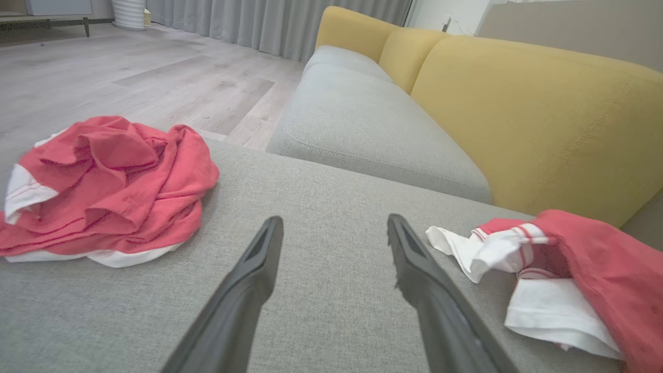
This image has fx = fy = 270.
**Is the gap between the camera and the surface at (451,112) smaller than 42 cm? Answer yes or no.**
No.

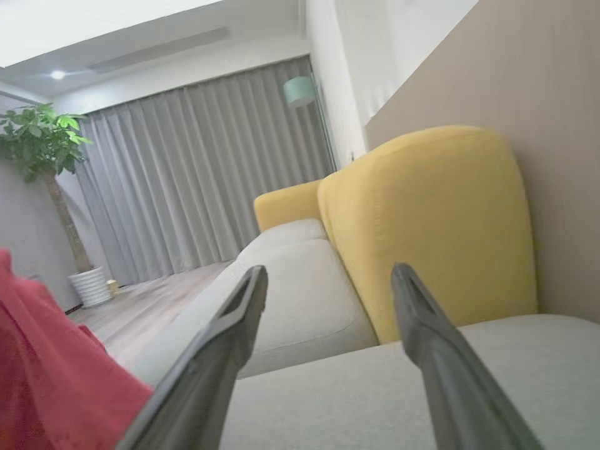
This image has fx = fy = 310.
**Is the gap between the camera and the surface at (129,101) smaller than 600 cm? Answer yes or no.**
Yes.

